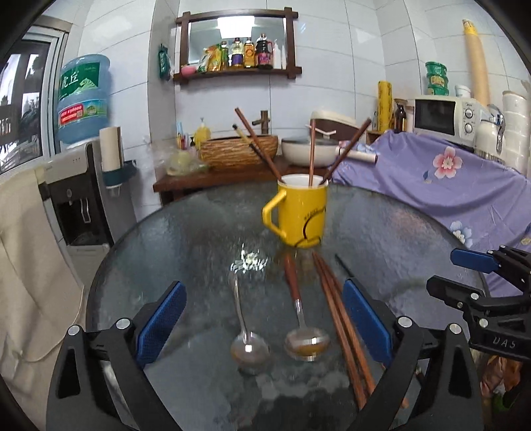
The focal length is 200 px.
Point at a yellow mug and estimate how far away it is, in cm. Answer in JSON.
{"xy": [301, 204], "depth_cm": 30.8}
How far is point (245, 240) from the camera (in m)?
0.370
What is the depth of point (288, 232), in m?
0.342
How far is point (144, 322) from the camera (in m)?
0.068
